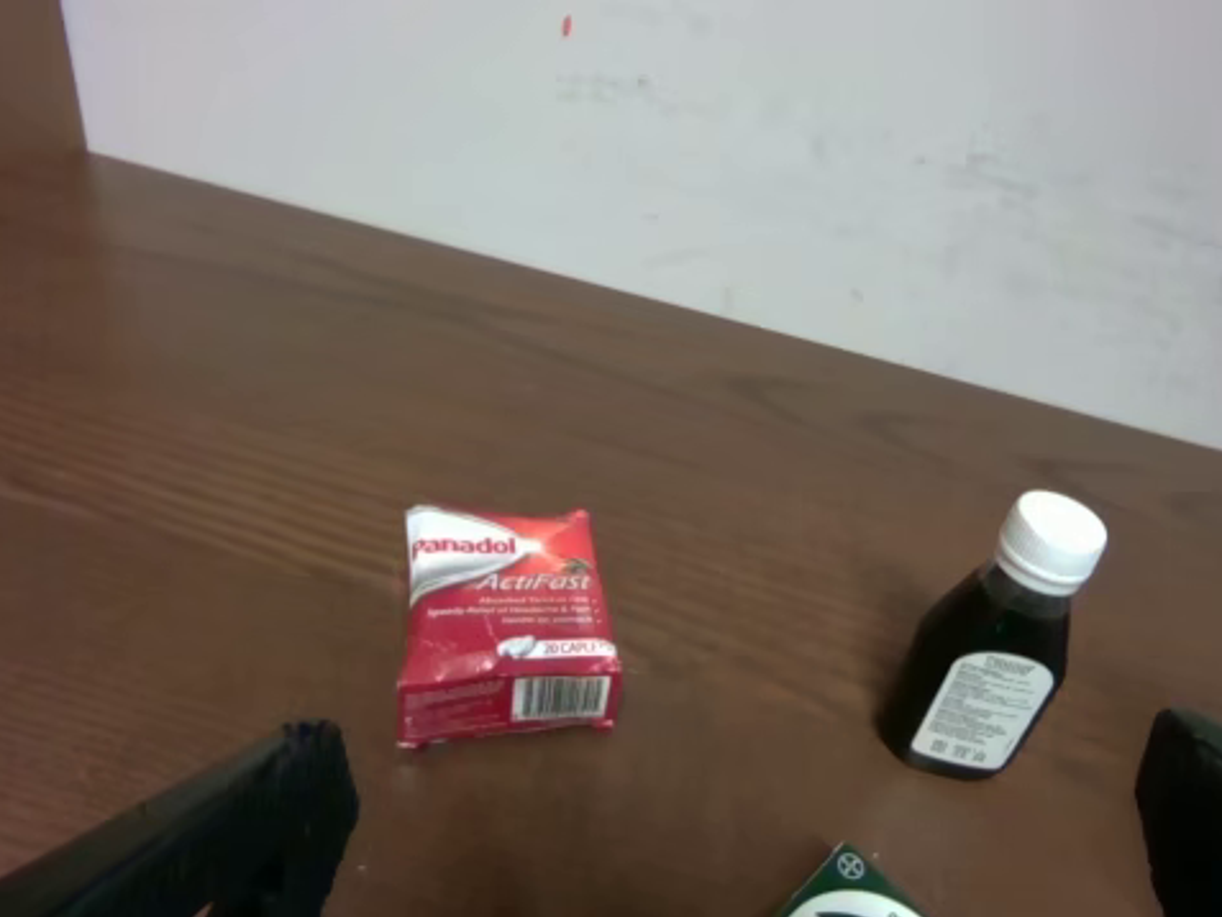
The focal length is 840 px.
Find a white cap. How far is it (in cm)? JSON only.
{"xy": [1054, 536], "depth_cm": 25.5}
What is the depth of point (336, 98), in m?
0.581
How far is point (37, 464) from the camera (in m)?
0.342
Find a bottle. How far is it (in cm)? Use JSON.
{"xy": [985, 669], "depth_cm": 27.6}
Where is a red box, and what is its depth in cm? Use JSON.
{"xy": [511, 667], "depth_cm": 26.5}
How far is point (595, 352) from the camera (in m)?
0.531
